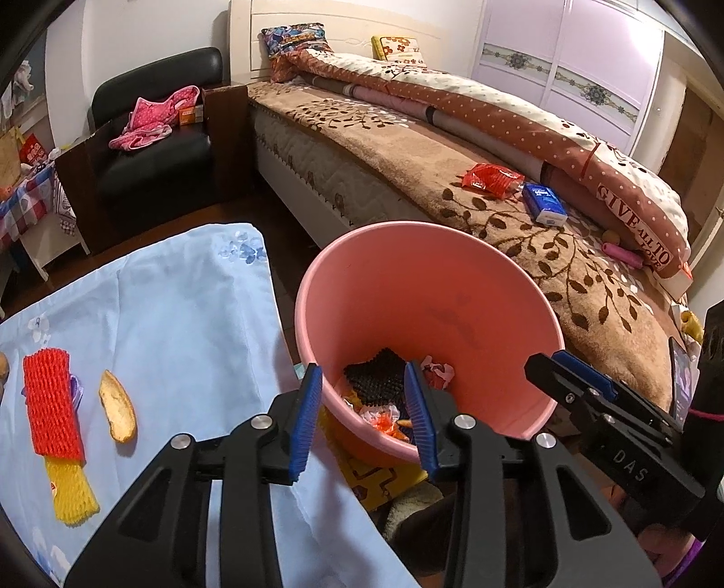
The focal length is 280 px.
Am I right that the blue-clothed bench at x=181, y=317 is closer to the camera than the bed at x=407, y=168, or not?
Yes.
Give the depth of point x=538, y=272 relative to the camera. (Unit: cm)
About 29.9 cm.
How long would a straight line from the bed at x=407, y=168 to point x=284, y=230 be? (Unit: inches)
About 28.8 in.
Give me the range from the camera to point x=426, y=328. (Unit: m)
About 0.360 m.
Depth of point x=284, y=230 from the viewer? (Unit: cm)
About 104.8 cm.
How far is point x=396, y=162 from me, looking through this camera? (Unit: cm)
About 44.1 cm.
